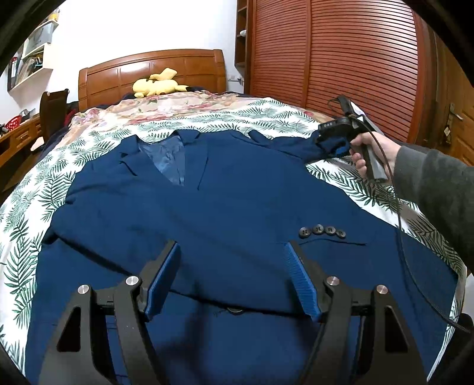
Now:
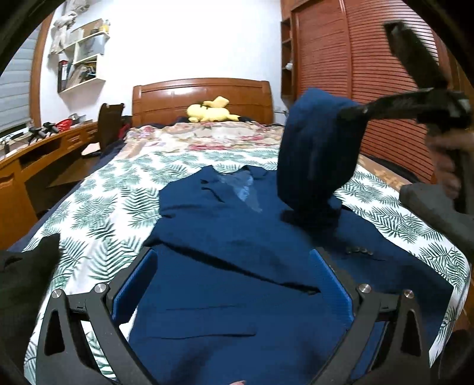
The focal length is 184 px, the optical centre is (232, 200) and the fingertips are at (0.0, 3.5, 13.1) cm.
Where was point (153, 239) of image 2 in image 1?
[50, 233]
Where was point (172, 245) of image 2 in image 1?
[65, 239]
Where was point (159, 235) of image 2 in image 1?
[55, 227]
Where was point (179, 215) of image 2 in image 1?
[80, 199]
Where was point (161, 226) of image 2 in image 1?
[58, 215]
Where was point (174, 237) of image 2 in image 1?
[66, 228]
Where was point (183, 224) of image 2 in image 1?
[81, 210]
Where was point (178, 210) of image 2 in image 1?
[81, 192]
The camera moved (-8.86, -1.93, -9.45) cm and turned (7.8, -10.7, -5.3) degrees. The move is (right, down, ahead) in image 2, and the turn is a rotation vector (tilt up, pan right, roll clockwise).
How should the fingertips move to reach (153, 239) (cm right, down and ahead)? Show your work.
Match in image 1: (50, 233)
Lens distortion: too large to triangulate
Depth by eye ~ 28.8 cm
Right of the camera ~ -13.7 cm
Down from the camera ~ 6.6 cm
From the fingertips = (right, down, depth) - fingertips = (-13.7, 6.6, 28.8) - (0.0, 3.5, 13.1) = (-13.7, 3.1, 15.7) cm
If I closed now, would that point be between the fingertips? no
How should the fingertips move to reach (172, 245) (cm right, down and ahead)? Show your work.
Match in image 1: (65, 239)
Lens distortion: too large to triangulate
Depth by eye ~ 28.0 cm
Right of the camera ~ -9.8 cm
Down from the camera ~ 7.3 cm
From the fingertips = (right, down, depth) - fingertips = (-9.8, 7.3, 28.0) - (0.0, 3.5, 13.1) = (-9.8, 3.8, 14.9) cm
If I closed now, would that point be between the fingertips? no
